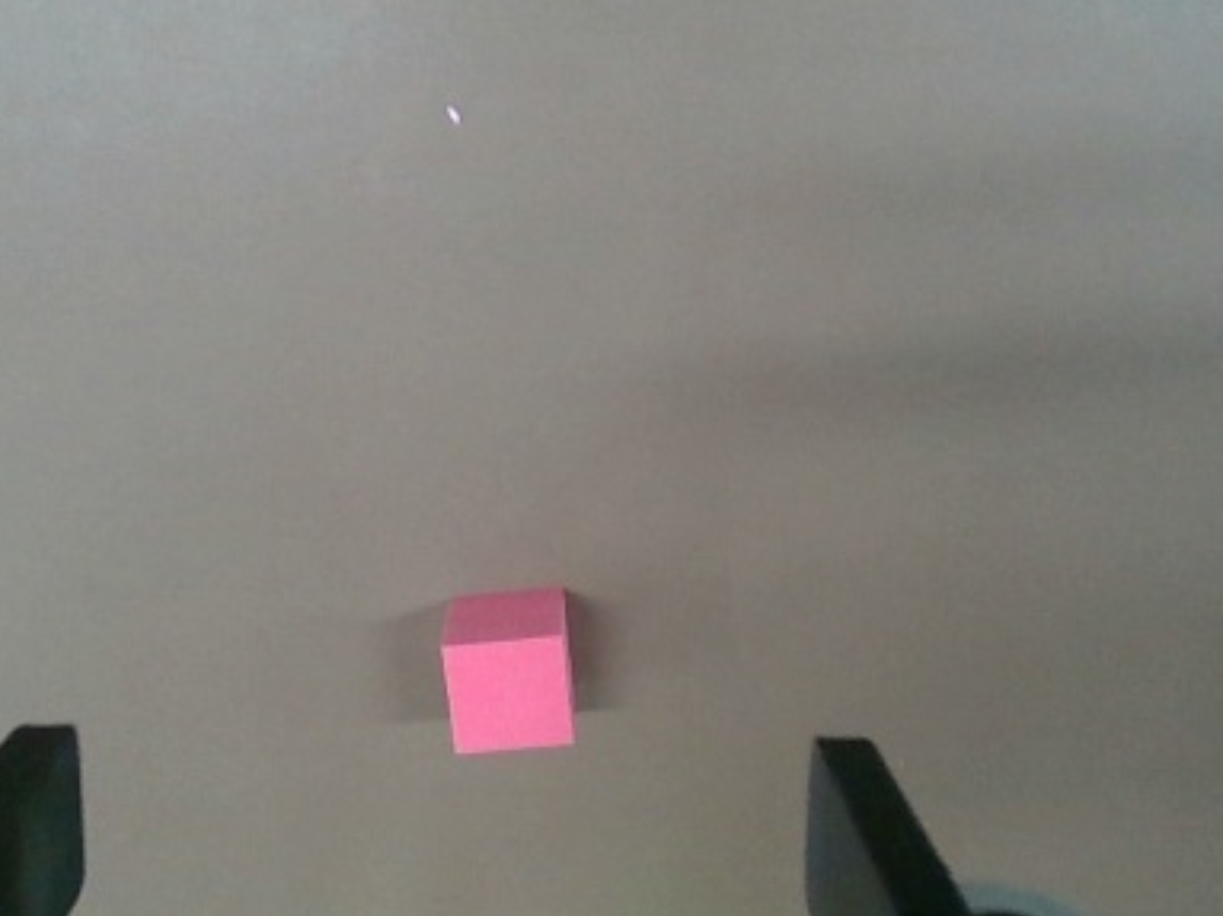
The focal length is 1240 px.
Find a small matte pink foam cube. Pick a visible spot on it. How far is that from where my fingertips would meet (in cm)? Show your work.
Where the fingertips would meet: at (446, 800), depth: about 16.4 cm
Small matte pink foam cube: at (509, 636), depth: about 61.5 cm
Ahead = object depth - fingertip depth = 61.5 - 16.4 = 45.1 cm
Right of the fingertips: about 0.3 cm
Down from the fingertips: about 8.9 cm
Straight-line distance = sqrt(ahead^2 + right^2 + down^2) = sqrt(45.1^2 + 0.3^2 + 8.9^2) = 46.0 cm
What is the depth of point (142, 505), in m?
0.652
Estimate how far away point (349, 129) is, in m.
0.609
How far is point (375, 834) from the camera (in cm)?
69.4
